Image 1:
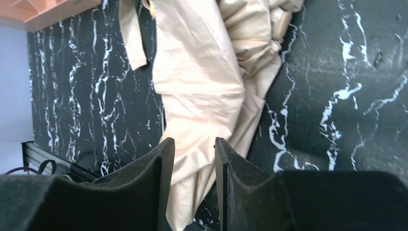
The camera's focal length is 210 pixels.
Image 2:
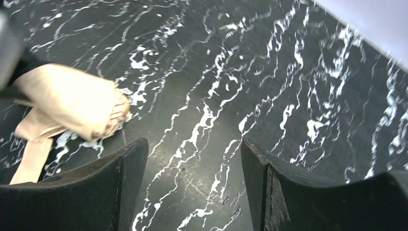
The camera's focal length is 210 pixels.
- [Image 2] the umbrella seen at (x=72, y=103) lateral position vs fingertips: 13 centimeters left.
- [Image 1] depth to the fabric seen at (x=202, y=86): 21 centimeters.
